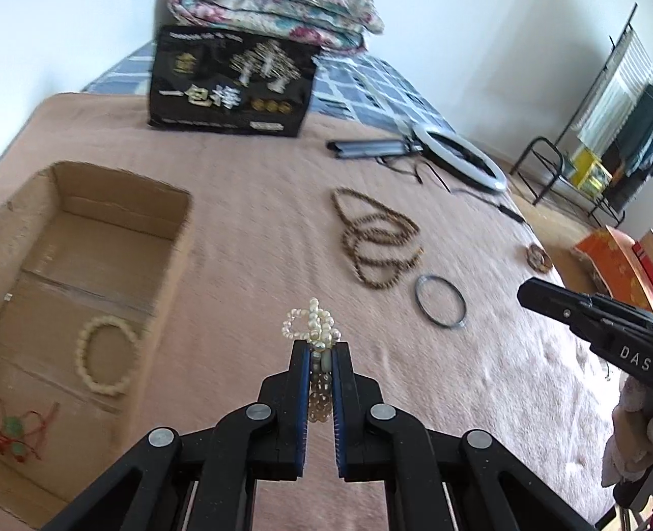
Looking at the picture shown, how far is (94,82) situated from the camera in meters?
0.46

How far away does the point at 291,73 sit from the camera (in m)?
0.39

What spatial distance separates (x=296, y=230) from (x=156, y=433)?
0.28 metres

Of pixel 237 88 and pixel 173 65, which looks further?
pixel 237 88

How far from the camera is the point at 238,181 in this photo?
352mm

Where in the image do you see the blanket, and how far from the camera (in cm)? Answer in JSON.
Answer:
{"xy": [240, 255], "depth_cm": 28.6}

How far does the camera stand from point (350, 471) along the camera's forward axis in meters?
0.06

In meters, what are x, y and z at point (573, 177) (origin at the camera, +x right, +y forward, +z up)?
(1.714, 1.619, 0.613)

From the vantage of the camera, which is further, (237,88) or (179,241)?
(237,88)

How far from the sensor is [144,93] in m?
0.46

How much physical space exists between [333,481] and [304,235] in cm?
23.6

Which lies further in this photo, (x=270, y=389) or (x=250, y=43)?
(x=250, y=43)

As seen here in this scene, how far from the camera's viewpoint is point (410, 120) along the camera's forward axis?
74.5 cm

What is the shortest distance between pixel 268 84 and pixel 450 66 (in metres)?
1.57

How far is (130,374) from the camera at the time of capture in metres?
0.18

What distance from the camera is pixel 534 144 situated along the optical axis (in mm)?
1597

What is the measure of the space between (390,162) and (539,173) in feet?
7.16

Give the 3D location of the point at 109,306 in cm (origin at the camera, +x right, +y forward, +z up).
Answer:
(-17.0, 20.2, -3.1)

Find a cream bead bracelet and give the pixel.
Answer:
[106,357]
